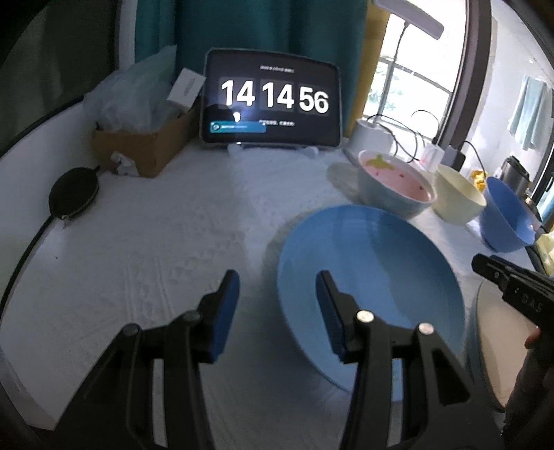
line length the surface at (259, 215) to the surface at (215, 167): 113 mm
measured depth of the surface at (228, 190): 249 mm
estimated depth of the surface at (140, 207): 210 mm
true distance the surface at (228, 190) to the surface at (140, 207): 110 mm
